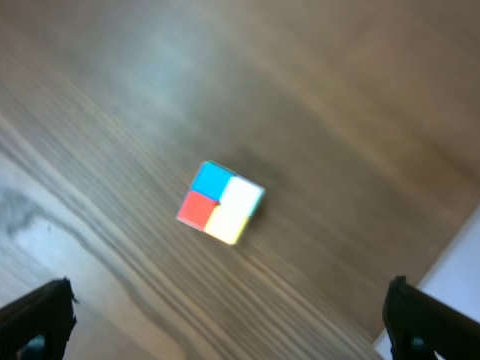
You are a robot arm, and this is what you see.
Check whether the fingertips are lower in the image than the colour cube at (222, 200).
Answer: yes
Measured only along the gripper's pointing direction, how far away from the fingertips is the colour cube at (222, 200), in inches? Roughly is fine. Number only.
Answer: 7
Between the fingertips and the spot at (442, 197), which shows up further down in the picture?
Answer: the fingertips
